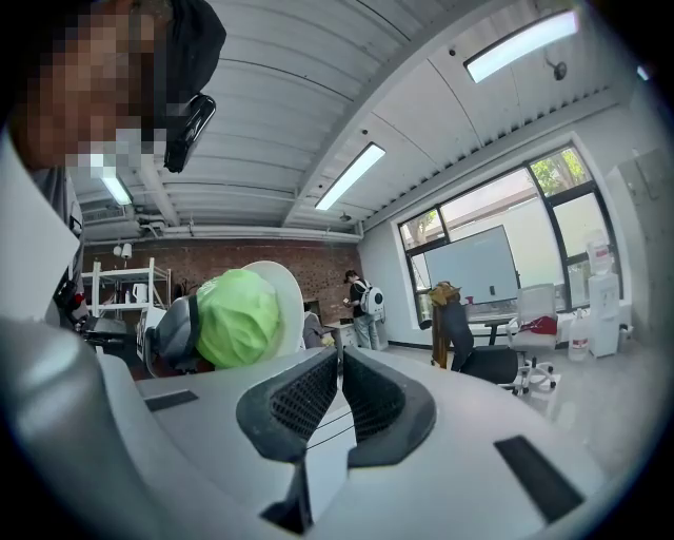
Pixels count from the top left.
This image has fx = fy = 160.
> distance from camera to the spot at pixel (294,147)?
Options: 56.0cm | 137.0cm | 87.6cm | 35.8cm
137.0cm
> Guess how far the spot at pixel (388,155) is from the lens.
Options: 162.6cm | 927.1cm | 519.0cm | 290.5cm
162.6cm
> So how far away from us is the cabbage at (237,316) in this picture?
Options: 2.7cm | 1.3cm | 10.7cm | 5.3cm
10.7cm
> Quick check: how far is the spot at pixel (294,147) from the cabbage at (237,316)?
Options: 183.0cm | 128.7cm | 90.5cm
183.0cm
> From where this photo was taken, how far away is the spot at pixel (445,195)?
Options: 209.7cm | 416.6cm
209.7cm
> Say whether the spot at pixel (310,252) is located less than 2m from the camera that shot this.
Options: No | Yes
No
